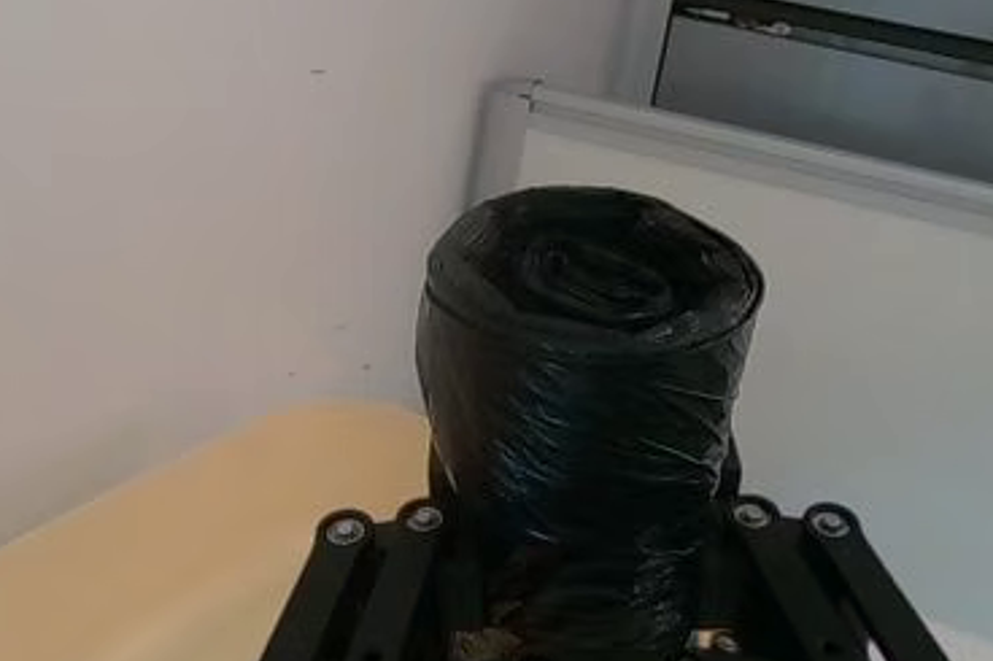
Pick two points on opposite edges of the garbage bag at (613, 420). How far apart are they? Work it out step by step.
Real size ≈ 4.3 cm
Edges: (430, 420), (732, 420)
Size in the image = 732 − 430 = 302 px
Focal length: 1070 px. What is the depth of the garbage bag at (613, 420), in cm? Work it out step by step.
Distance from the camera = focal length × real size / size in the image = 1070 × 4.3 / 302 = 15.2 cm
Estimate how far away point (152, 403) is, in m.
0.518
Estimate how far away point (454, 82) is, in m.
0.677
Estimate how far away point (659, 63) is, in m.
1.071
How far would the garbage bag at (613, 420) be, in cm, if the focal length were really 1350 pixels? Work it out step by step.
Distance from the camera = focal length × real size / size in the image = 1350 × 4.3 / 302 = 19.2 cm
